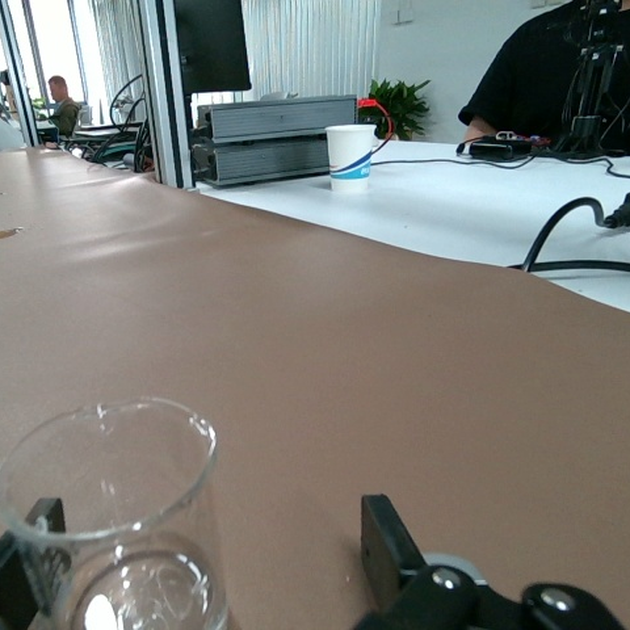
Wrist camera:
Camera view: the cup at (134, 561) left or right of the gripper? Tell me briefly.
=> Left, no doubt.
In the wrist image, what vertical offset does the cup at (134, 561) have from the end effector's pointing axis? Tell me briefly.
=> Around 0.4 centimeters down, I think.
